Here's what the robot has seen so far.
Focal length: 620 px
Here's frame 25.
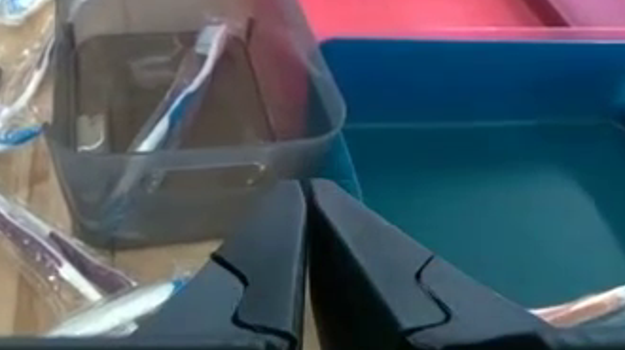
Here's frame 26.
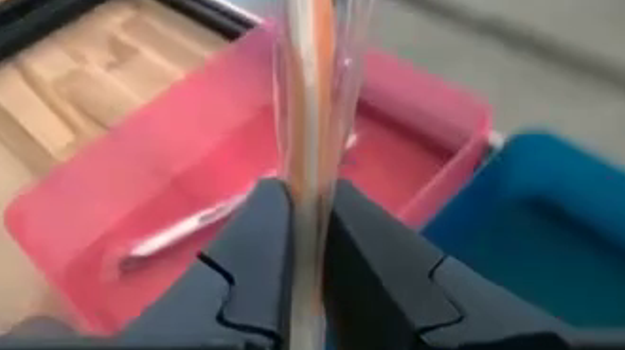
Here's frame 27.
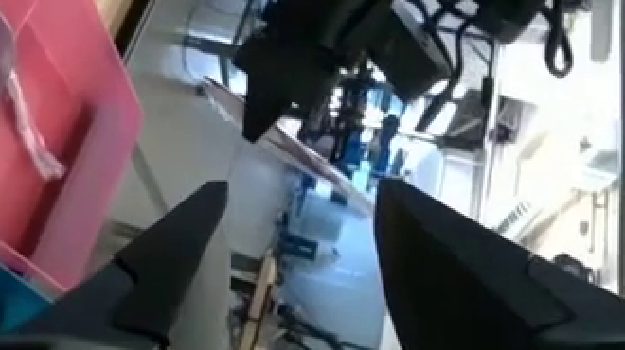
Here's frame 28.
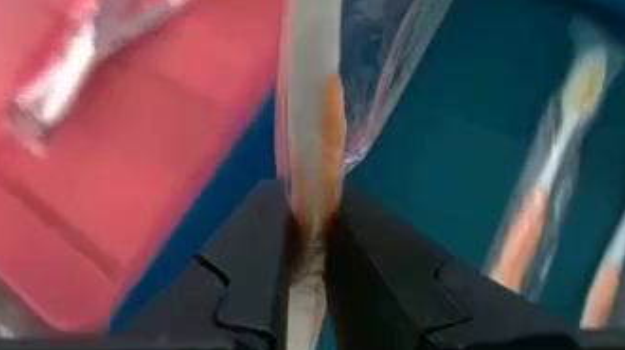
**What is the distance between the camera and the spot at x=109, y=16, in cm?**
33.5

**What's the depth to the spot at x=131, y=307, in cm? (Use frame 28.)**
25.0

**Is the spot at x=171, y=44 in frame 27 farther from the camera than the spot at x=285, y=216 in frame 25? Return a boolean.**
true

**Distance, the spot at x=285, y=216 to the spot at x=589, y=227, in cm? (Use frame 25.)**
33.7

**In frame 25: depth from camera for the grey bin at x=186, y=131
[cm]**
36.8

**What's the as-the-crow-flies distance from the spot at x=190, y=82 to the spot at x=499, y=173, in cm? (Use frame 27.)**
257.4

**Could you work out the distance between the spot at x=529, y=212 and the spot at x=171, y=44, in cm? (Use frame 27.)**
309.1

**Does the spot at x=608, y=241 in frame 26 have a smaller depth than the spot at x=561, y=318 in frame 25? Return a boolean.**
false

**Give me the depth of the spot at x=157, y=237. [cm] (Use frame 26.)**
40.6

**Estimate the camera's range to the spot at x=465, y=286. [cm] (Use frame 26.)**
7.0

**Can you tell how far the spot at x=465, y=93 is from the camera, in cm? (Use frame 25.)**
40.6

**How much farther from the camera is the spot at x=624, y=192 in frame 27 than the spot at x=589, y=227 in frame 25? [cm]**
303.8

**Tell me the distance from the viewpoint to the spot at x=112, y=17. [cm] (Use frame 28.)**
33.5

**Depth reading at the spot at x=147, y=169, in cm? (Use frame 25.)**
26.4

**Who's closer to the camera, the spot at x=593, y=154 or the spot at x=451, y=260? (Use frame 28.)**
spot at x=451, y=260

